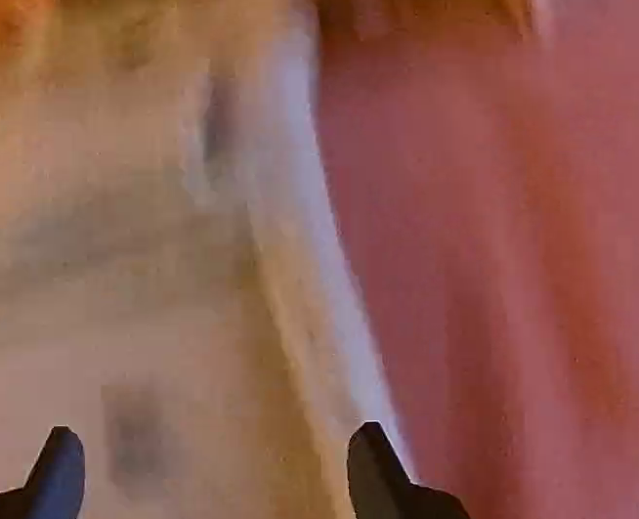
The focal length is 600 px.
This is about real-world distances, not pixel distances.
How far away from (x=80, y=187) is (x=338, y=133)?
126mm

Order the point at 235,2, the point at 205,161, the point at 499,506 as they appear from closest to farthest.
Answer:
the point at 499,506 < the point at 205,161 < the point at 235,2

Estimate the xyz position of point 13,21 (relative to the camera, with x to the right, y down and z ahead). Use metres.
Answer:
(-0.220, -0.182, 0.382)

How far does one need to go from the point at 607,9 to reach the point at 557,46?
0.141ft

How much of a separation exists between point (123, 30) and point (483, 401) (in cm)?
31.1

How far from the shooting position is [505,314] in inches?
7.08

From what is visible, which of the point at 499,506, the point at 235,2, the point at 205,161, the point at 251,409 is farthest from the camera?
the point at 235,2

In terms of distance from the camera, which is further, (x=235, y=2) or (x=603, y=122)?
(x=235, y=2)

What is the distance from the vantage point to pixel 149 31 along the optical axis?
0.337 metres

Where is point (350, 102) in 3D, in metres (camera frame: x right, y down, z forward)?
(0.015, -0.068, 0.256)

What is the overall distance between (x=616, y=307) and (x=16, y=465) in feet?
0.691

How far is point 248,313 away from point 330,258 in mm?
34

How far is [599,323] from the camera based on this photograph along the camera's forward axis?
0.169 meters

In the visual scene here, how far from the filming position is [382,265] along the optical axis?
20.2 centimetres

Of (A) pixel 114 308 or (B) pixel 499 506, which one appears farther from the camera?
(A) pixel 114 308

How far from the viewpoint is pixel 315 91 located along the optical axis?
10.49 inches

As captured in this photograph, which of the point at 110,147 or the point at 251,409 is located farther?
the point at 110,147

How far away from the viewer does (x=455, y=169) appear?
21.8 cm

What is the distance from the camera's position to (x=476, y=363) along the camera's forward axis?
0.568ft

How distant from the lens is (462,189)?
8.34 inches

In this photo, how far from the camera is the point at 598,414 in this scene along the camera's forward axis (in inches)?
6.06

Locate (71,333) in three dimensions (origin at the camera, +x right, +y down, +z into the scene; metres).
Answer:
(-0.096, 0.029, 0.220)

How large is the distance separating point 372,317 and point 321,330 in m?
0.017
